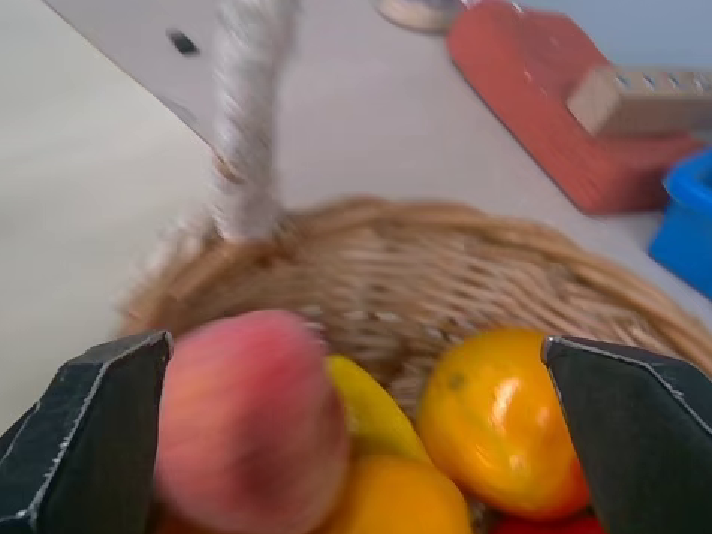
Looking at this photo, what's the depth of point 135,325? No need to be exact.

16 centimetres

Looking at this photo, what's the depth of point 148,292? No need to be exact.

16 centimetres

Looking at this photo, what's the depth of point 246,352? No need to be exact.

15 centimetres

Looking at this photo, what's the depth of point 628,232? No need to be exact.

39 centimetres

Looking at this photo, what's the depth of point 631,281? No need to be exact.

23 centimetres

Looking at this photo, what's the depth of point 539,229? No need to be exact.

24 centimetres

